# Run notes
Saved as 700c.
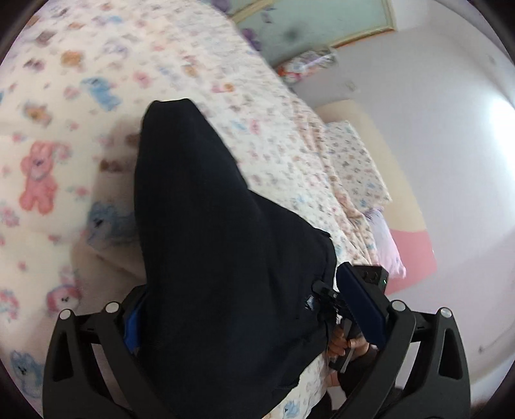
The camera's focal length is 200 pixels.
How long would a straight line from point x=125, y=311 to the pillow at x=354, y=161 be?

127.7cm

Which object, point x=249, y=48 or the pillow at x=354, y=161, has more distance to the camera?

the pillow at x=354, y=161

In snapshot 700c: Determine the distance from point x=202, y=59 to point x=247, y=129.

17.9cm

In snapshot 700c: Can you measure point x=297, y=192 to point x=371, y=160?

90.5cm

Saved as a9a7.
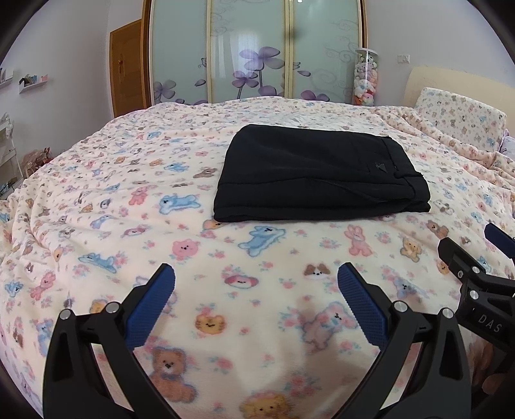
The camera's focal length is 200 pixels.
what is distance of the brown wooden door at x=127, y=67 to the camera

183.8cm

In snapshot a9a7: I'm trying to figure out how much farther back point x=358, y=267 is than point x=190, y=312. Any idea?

3.3cm

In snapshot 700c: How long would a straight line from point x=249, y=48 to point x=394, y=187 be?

121.5cm

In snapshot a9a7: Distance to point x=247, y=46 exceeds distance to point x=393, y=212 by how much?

133.2cm

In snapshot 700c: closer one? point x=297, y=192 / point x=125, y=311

point x=125, y=311

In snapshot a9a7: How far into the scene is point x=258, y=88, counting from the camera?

183.6cm

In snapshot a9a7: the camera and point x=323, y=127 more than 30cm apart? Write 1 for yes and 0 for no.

1

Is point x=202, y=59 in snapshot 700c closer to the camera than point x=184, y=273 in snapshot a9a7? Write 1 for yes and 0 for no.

0

